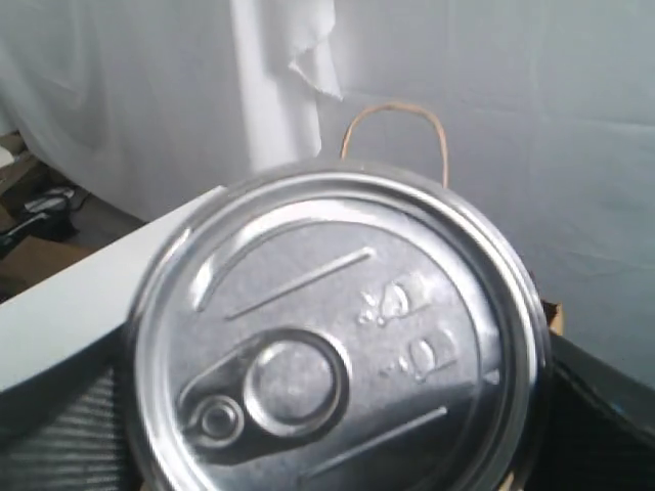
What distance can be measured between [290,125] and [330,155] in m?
0.111

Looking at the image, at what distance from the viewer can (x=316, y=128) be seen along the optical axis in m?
1.077

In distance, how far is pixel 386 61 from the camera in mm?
908

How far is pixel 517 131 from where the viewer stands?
826 millimetres

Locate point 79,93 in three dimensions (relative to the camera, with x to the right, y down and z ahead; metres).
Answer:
(-0.857, -0.456, 1.765)

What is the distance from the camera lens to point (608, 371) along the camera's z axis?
0.088 metres

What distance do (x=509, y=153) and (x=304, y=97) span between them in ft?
1.392

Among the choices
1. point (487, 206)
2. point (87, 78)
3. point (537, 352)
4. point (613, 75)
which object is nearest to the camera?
point (537, 352)

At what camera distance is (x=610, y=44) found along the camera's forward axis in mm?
687

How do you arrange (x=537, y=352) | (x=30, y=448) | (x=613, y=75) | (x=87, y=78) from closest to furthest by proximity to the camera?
(x=30, y=448) < (x=537, y=352) < (x=613, y=75) < (x=87, y=78)

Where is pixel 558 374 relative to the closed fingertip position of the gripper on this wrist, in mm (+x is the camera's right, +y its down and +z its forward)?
(44, -4, -20)

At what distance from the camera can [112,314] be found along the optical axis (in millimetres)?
655

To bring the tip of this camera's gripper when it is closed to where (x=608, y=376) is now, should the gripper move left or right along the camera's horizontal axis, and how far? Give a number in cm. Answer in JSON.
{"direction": "right", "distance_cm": 4.7}

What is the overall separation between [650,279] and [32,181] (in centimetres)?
258.2

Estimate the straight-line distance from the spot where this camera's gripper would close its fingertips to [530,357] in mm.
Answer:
46

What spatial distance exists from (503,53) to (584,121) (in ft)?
0.520

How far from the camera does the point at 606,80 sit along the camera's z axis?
71.3 centimetres

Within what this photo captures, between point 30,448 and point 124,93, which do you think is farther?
point 124,93

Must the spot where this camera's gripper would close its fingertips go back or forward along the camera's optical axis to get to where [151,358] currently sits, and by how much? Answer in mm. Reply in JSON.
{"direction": "back", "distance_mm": 27}

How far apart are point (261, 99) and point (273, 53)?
10.0cm

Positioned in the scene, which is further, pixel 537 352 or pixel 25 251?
pixel 25 251

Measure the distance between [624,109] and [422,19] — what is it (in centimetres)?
33.6

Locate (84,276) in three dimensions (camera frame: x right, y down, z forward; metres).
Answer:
(-0.342, 0.073, 0.718)

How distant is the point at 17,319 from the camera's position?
25.92 inches

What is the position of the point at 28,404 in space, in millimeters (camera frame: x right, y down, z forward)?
(-43, 26, 74)

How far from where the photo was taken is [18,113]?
2263 millimetres

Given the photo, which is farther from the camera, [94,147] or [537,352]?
[94,147]
